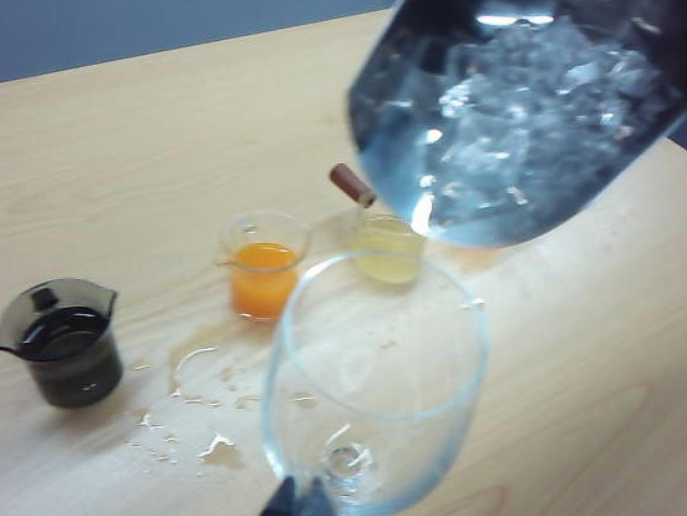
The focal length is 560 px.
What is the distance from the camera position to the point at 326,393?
1.235ft

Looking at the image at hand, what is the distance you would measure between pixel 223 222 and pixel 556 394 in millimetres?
297

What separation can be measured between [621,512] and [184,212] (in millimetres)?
392

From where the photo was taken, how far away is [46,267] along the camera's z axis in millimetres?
429

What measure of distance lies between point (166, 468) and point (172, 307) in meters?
0.122

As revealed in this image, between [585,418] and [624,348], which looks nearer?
[585,418]

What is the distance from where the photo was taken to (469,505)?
33.9cm

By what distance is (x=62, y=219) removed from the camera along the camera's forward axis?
1.526 feet

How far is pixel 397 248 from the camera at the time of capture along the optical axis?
17.15 inches

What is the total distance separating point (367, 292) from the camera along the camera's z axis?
0.447m

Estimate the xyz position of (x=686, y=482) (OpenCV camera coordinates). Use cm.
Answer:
(22.5, 14.7, 36.3)

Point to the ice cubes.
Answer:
(545, 112)

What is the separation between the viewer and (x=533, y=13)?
21.5 cm

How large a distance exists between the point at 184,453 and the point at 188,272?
0.147 m

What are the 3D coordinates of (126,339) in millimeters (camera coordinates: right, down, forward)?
(-150, 57, 394)

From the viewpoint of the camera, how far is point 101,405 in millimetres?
359

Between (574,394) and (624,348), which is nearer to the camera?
(574,394)

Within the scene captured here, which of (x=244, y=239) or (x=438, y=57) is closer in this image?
(x=438, y=57)
